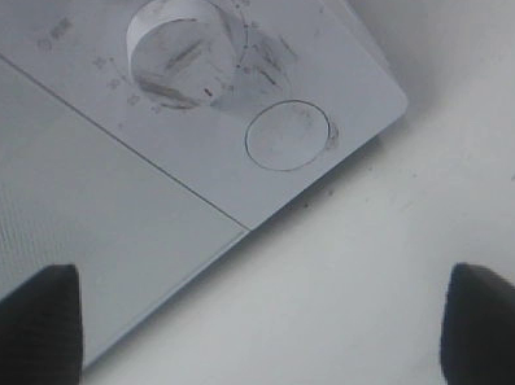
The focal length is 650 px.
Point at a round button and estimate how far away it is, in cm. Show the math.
Pixel: (288, 135)
Edges: (258, 165), (317, 106)
Size in the image = sqrt((317 - 258)^2 + (165 - 106)^2) = 83 px
Actual size ≈ 3.6 cm
Depth = focal length * actual size / size in the image = 650 * 3.6 / 83 = 28.2 cm
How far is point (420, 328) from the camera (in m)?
0.229
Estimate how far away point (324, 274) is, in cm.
27.4
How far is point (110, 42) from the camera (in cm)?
22.6
